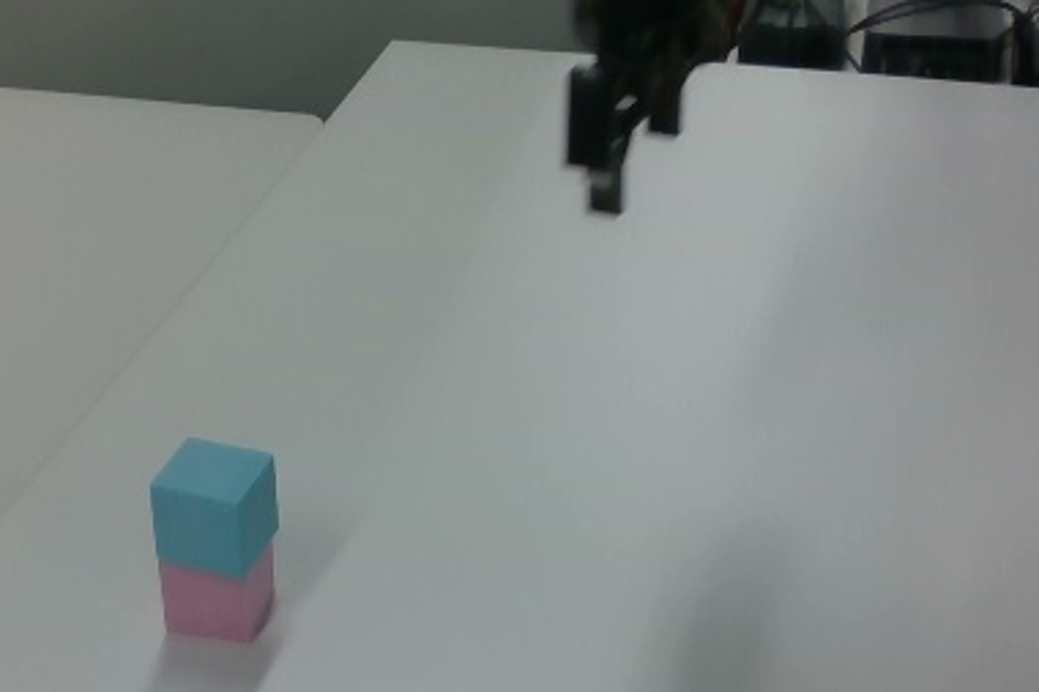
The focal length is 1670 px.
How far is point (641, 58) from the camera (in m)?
0.95
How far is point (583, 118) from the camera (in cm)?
93.8
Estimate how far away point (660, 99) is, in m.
1.04
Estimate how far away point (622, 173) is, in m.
0.98
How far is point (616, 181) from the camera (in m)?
0.98
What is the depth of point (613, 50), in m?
0.94
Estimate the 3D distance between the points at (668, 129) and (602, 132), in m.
0.13
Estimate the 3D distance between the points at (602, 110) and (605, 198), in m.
0.07
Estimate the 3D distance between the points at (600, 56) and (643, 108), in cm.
4.2
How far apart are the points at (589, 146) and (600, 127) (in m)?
0.03
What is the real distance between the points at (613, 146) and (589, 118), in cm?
2.3
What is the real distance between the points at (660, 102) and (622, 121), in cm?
9.6
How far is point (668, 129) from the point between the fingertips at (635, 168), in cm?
4.3
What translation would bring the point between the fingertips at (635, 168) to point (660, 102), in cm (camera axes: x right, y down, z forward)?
1.8, -4.3, 1.1
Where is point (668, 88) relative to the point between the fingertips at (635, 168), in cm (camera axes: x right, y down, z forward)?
2.1, -4.9, 0.2
